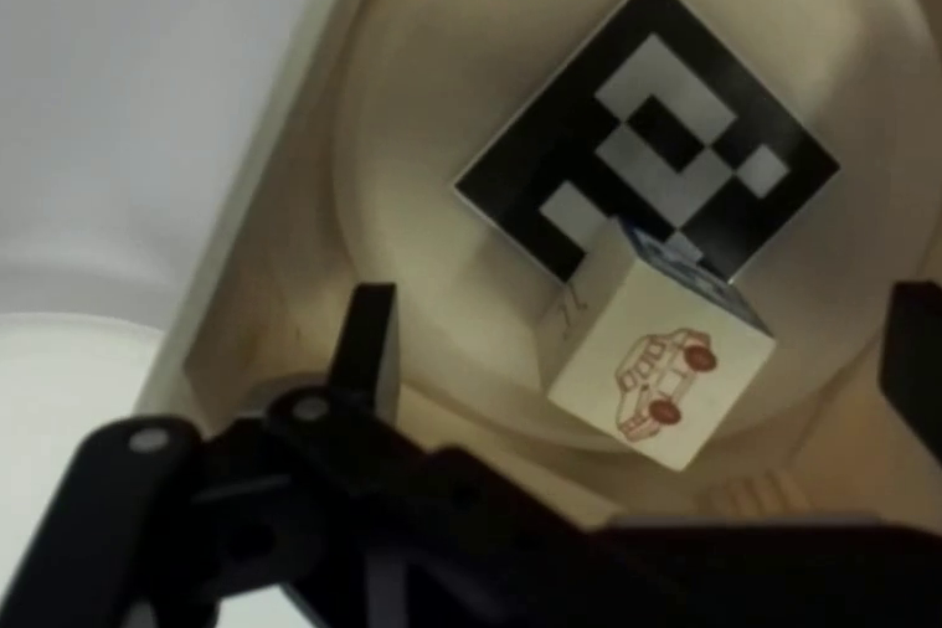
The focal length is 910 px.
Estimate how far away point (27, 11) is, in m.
0.16
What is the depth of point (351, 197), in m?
0.18
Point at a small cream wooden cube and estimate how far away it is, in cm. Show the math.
Pixel: (653, 372)
Opposite edges: (562, 296), (736, 401)
Span in pixels = √((736 − 562)² + (401 − 296)²) = 203 px
Physical span ≈ 3.6 cm
Depth = focal length × physical span ÷ span in pixels = 910 × 3.6 ÷ 203 = 16.1 cm
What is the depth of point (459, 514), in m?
0.09
